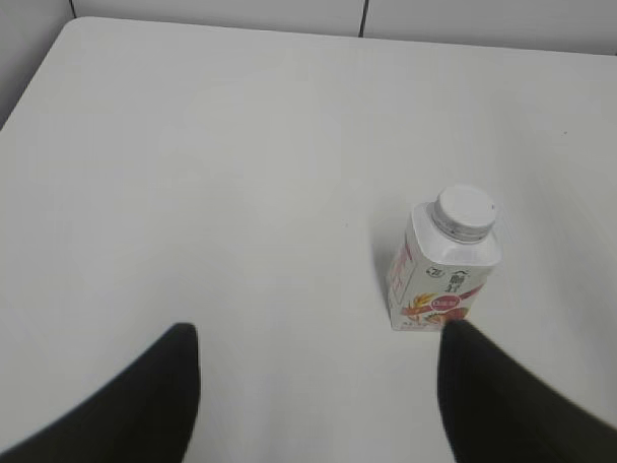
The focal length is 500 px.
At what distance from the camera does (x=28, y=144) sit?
1.640ft

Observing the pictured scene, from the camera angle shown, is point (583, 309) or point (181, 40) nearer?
point (583, 309)

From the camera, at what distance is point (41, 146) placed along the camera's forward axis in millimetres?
499

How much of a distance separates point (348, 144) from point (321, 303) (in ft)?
0.67

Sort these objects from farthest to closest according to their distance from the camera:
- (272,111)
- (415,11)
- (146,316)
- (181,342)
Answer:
(415,11)
(272,111)
(146,316)
(181,342)

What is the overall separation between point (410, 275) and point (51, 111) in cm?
42.3

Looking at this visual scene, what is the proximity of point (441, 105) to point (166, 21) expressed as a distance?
401mm

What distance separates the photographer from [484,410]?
91 millimetres

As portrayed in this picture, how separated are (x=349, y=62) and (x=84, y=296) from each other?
0.44m

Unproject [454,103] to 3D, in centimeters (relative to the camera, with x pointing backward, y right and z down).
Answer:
(-61.2, 18.0, -15.8)

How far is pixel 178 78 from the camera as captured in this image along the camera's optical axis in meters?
0.59

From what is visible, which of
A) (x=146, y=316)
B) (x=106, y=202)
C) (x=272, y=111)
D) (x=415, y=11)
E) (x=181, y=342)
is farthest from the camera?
(x=415, y=11)

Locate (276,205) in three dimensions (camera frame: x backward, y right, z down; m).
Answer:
(-0.476, -0.031, -0.025)

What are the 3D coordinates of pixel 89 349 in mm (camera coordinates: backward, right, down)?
(-369, -159, 85)

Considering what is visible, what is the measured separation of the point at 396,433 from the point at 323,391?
57 mm

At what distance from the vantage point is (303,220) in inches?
18.40

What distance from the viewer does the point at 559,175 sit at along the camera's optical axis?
54.1 centimetres

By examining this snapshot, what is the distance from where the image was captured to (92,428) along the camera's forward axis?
0.08 meters

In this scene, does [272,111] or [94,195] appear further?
[272,111]

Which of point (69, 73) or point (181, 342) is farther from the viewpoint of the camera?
point (69, 73)

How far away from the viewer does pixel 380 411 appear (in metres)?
0.36

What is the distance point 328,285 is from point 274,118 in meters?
0.23

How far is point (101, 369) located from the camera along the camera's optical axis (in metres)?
0.36
